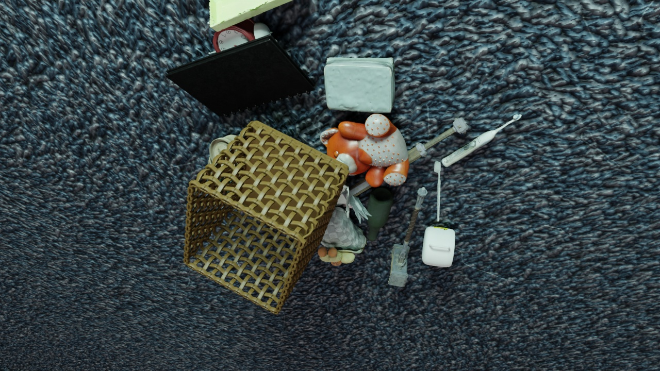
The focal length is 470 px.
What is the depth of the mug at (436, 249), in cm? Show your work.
Edge pixels: (439, 226), (439, 267)
Actual size across the view: about 9.7 cm
Size in pixels = 267 - 226 = 41 px
Depth = focal length * actual size / size in pixels = 470 * 9.7 / 41 = 111.2 cm
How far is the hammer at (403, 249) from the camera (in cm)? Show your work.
Edge pixels: (419, 188), (397, 286)
Actual size across the view: about 24.0 cm
Size in pixels = sqrt((419 - 397)^2 + (286 - 188)^2) = 100 px
Depth = focal length * actual size / size in pixels = 470 * 24.0 / 100 = 112.8 cm
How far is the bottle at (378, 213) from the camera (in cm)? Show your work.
Edge pixels: (385, 186), (368, 239)
Actual size across the view: about 13.4 cm
Size in pixels = sqrt((385 - 368)^2 + (239 - 186)^2) = 56 px
Depth = focal length * actual size / size in pixels = 470 * 13.4 / 56 = 112.5 cm
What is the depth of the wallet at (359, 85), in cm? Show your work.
Edge pixels: (324, 85), (394, 85)
Actual size across the view: about 13.0 cm
Size in pixels = 394 - 324 = 70 px
Depth = focal length * actual size / size in pixels = 470 * 13.0 / 70 = 87.3 cm
